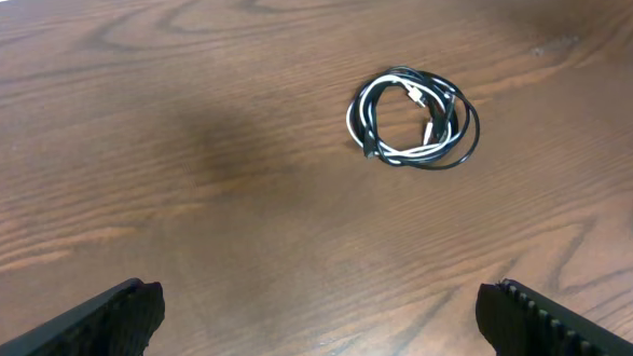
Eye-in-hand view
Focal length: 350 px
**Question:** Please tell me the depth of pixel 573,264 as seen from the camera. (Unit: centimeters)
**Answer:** 37.7

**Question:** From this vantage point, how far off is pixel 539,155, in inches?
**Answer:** 16.6

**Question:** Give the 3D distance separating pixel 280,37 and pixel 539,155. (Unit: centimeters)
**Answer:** 35.8

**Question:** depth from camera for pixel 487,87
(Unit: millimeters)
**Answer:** 451

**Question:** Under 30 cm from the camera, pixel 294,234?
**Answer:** No.

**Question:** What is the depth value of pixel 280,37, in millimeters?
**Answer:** 457

